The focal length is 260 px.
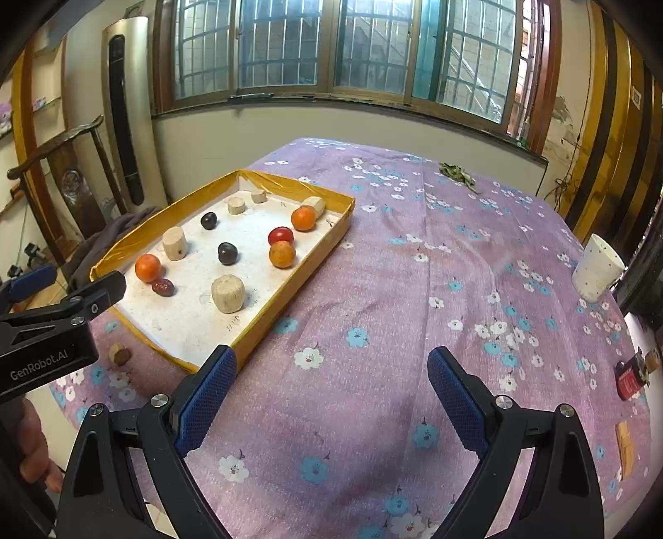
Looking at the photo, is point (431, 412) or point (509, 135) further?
point (509, 135)

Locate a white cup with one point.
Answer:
(598, 268)

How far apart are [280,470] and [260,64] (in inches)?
76.90

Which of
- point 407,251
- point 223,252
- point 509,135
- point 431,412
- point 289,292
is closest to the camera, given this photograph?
point 431,412

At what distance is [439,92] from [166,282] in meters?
1.555

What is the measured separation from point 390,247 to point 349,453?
0.863ft

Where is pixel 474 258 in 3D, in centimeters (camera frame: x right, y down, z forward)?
(21.8, -2.8, 33.9)

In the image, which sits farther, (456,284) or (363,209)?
(363,209)

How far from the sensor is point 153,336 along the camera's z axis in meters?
0.207

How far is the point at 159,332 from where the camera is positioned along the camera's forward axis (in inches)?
8.34

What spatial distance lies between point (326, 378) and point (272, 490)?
0.105 metres

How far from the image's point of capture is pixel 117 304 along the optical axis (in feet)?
0.732

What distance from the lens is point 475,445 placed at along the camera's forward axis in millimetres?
59

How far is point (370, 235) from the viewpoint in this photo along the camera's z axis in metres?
0.362

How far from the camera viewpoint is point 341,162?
0.571 meters

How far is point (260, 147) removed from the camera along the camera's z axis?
1414 millimetres

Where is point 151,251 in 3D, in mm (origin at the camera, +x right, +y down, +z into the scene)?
(-247, -35, 292)

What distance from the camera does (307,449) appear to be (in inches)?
6.13
